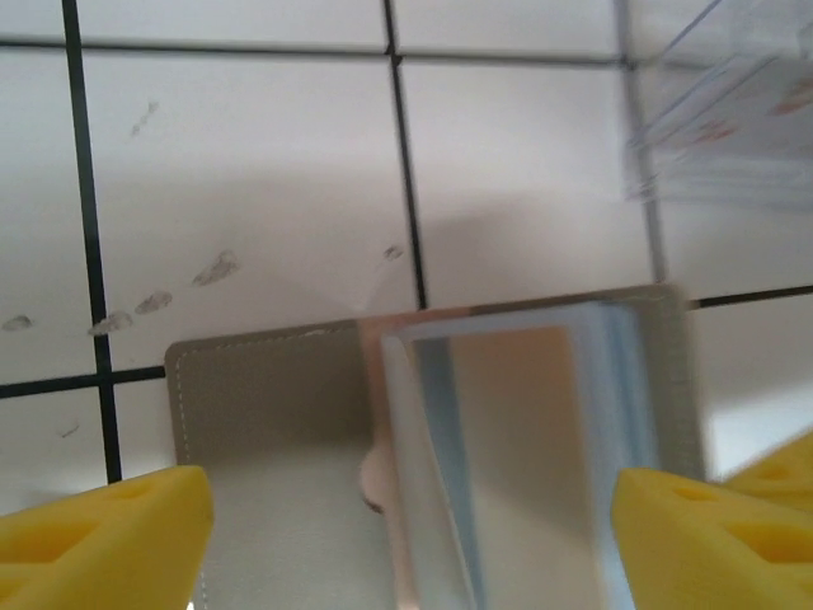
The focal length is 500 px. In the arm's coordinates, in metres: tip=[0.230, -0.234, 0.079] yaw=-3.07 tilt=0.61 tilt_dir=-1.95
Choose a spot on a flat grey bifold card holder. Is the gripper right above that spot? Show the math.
Flat grey bifold card holder: at (281, 421)
Spot straight below the gripper: (344, 431)
Offset right in the image ≈ -0.020 m
Offset up in the image ≈ 0.003 m
Image right, in the arm's axes = (cos(yaw), sin(yaw)) = (cos(-3.07), sin(-3.07)) = (-0.997, -0.072)
Image up, in the arm's axes = (-sin(yaw), cos(yaw)) = (0.072, -0.997)
Move = offset right × image right + offset up × image up = -0.020 × (-0.997, -0.072) + 0.003 × (0.072, -0.997) = (0.020, -0.002) m
New position = tip + move = (0.230, -0.234) + (0.020, -0.002) = (0.250, -0.236) m
Distance to move = √(0.020² + (-0.002)²) = 0.02010 m
Lined up (within 0.02 m)? 0.02010 ≥ 0.02, so no
